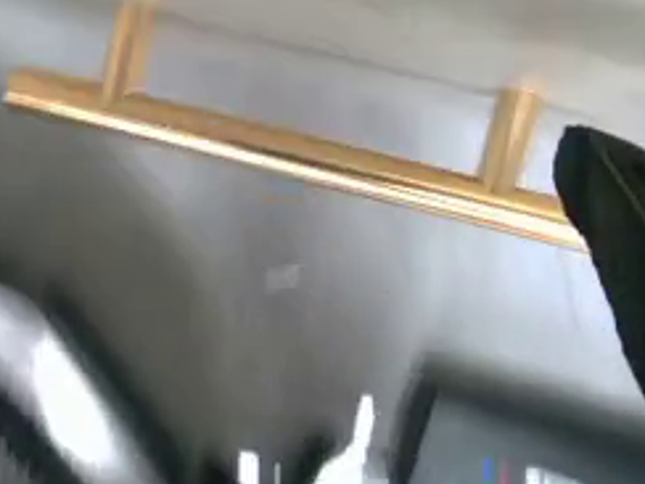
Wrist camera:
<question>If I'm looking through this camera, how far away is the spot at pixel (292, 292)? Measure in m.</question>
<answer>0.678 m.</answer>
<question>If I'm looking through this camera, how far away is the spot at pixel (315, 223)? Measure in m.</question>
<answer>0.671 m.</answer>
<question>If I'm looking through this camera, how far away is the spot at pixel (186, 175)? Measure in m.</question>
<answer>0.665 m.</answer>
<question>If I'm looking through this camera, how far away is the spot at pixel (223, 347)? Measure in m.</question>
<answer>0.680 m.</answer>
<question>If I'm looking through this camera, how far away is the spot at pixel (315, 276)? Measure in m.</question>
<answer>0.676 m.</answer>
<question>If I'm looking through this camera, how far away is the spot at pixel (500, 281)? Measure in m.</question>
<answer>0.685 m.</answer>
